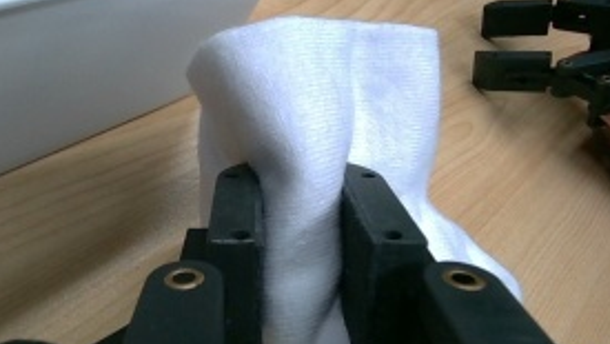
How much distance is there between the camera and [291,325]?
0.307 feet

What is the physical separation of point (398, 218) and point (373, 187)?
0.043ft

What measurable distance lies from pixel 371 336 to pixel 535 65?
0.39 m

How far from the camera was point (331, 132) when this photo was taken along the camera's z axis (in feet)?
0.32

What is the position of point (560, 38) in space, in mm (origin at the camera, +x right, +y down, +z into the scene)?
(262, -138, 532)

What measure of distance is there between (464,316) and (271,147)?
0.05m

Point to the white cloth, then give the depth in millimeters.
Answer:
[320,120], 96 millimeters

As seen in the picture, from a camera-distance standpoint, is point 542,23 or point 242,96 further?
point 542,23

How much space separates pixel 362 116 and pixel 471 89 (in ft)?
1.12

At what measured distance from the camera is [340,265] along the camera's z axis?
0.10m

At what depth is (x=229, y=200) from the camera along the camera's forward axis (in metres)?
0.09

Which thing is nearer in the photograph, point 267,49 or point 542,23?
point 267,49

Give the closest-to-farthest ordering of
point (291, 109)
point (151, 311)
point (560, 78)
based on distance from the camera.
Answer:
point (151, 311)
point (291, 109)
point (560, 78)

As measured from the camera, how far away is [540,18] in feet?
1.51

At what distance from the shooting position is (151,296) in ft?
0.21

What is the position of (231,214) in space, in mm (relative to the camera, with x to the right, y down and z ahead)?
(-13, 7, 84)

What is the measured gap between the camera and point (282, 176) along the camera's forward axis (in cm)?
9.4

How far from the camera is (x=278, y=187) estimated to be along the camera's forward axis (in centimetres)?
9.4
